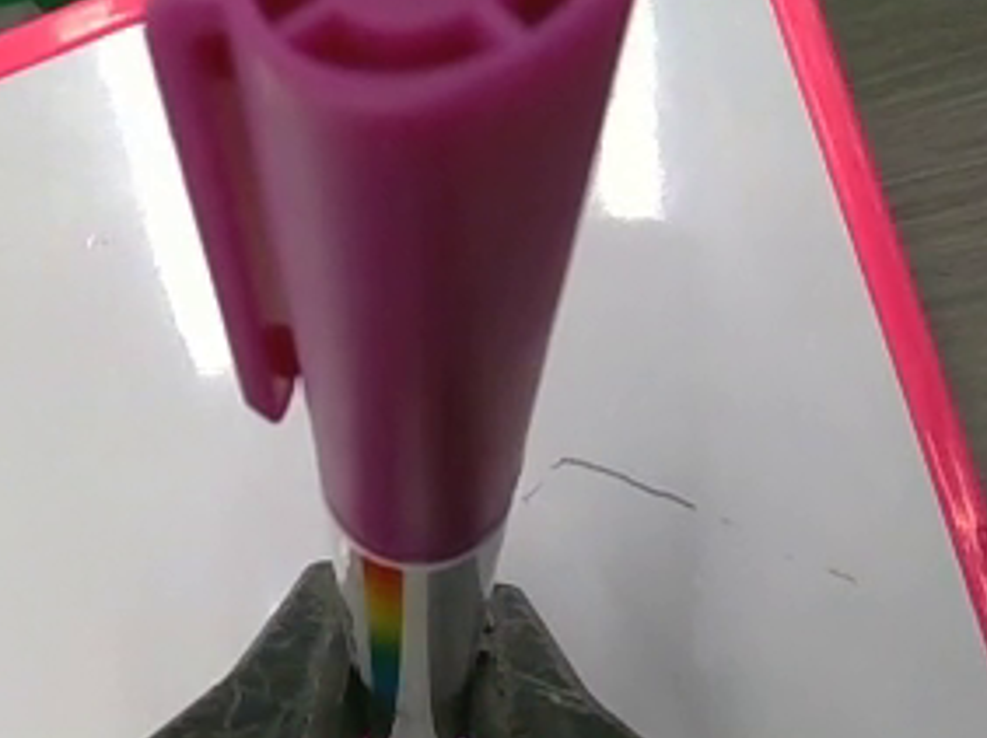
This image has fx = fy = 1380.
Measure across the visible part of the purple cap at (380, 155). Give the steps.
Actual size ≈ 1.5 cm
Endpoints: (165, 104), (580, 204)
Size in pixels = √((580 - 165)² + (204 - 104)²) = 427 px
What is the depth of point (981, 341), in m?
0.32
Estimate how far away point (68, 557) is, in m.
0.19
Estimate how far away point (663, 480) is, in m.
0.18
